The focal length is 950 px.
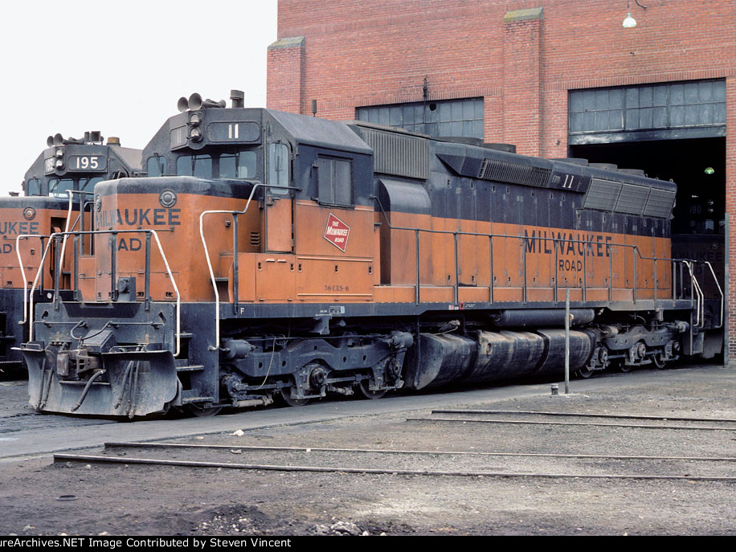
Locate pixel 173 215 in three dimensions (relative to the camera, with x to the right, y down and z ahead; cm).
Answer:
(-217, -67, 1063)

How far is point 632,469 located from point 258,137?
19.2ft

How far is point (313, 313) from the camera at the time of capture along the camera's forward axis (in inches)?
445

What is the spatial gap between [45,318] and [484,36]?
1421 centimetres

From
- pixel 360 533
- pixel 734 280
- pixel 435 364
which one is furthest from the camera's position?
pixel 734 280

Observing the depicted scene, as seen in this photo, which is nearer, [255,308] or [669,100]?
[255,308]

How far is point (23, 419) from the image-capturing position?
10.2 metres

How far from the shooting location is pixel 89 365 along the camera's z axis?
10014mm

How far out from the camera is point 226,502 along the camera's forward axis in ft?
19.8

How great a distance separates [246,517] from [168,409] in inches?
189

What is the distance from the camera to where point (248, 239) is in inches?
432

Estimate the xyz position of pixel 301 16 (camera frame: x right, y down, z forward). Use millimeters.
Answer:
(-1675, -6557, 24006)

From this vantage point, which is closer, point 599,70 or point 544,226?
point 544,226

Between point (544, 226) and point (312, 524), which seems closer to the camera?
point (312, 524)

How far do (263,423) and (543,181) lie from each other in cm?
843

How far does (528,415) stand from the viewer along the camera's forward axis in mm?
10972

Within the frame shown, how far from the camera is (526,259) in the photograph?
16.0 m

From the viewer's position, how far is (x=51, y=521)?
215 inches

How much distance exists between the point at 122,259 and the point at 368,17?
46.3ft

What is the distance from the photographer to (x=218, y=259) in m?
10.8

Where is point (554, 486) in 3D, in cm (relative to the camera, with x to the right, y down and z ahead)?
(130, 148, 668)

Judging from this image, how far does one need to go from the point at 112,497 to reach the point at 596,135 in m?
17.0

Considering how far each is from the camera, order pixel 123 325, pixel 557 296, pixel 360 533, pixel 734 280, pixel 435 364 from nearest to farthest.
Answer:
1. pixel 360 533
2. pixel 123 325
3. pixel 435 364
4. pixel 557 296
5. pixel 734 280
